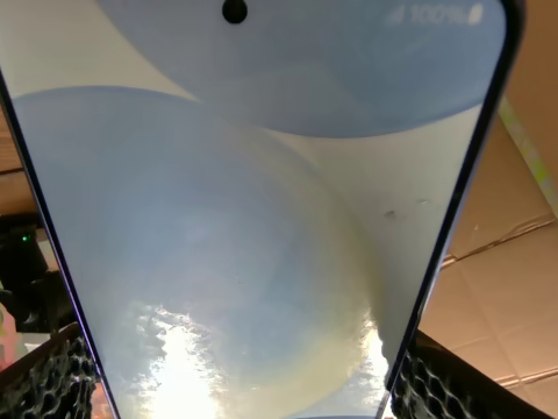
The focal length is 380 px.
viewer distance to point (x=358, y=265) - 74 mm
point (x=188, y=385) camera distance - 92 mm
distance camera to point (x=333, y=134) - 61 mm
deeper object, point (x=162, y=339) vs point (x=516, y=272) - point (x=516, y=272)
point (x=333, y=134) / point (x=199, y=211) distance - 27 mm
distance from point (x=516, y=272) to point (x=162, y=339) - 987 mm
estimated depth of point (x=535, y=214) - 870 mm
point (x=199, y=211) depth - 67 mm
